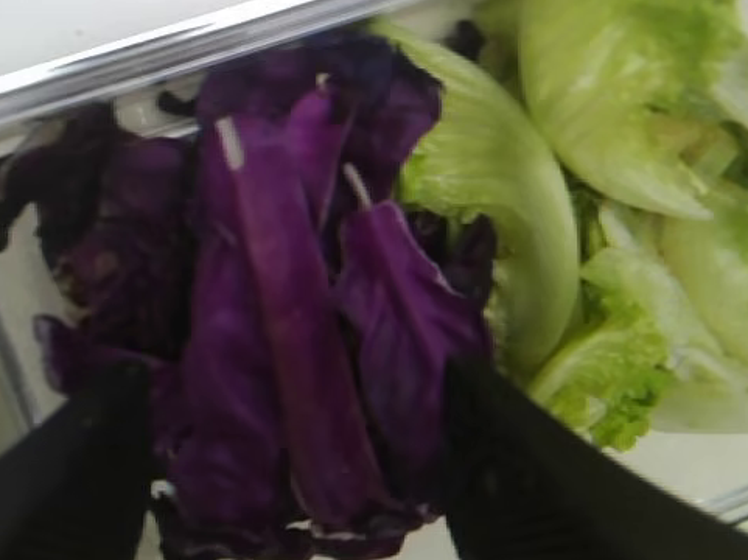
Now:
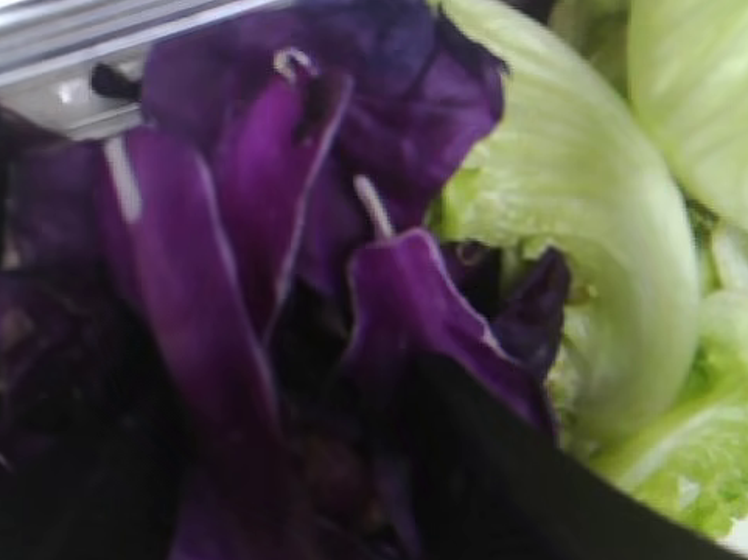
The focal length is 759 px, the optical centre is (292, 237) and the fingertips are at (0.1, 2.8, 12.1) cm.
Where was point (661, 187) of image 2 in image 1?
[548, 166]
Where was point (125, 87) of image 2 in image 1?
[182, 106]
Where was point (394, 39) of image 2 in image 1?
[366, 68]
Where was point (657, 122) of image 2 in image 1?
[543, 121]
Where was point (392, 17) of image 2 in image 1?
[365, 53]
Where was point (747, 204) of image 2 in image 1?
[610, 179]
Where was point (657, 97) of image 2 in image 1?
[540, 103]
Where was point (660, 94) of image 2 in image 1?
[541, 101]
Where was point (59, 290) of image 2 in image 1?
[137, 235]
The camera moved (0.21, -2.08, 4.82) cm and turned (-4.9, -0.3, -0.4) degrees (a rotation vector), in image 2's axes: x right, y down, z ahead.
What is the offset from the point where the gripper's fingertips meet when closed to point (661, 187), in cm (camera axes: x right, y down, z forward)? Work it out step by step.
In image 1: (548, 166)
Lens distortion: small
Corrected for the turn = (548, 166) rotated by (4.9, 0.3, 0.4) degrees = (556, 101)
Shift in x = 556 - 661 = -105 px
Pixels from centre = 556 - 292 = 264 px
Depth = (focal length * move right - pixels from centre * move ahead) / shift = (759 * 0.21 - 264 * 4.82) / (-105) = (159.39 - 1272.48) / (-105) = -1113.09 / (-105) = 10.6 cm
Right of the camera = (x - centre x) * depth / focal length = (661 - 292) * 10.6 / 759 = 5.2 cm
Down from the camera = (y - centre y) * depth / focal length = (187 - 237) * 10.6 / 759 = -0.7 cm
Offset = (right, down, depth) - fingertips = (5.2, -0.7, 10.6) - (0.1, 2.8, 12.1) = (5.1, -3.5, -1.5) cm
Between the fingers? no
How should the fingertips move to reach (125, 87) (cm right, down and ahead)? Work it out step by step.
In image 1: (182, 106)
Lens distortion: small
Corrected for the turn = (182, 106) rotated by (4.9, 0.3, 0.4) degrees = (185, 37)
Shift in x = 185 - 125 = 60 px
Pixels from centre = 185 - 292 = -107 px
Depth = (focal length * move right - pixels from centre * move ahead) / shift = (759 * 0.21 - (-107) * 4.82) / 60 = (159.39 - (-515.74)) / 60 = 675.13 / 60 = 11.3 cm
Right of the camera = (x - centre x) * depth / focal length = (125 - 292) * 11.3 / 759 = -2.5 cm
Down from the camera = (y - centre y) * depth / focal length = (87 - 237) * 11.3 / 759 = -2.2 cm
Offset = (right, down, depth) - fingertips = (-2.5, -2.2, 11.3) - (0.1, 2.8, 12.1) = (-2.6, -5.0, -0.8) cm
Between the fingers? no
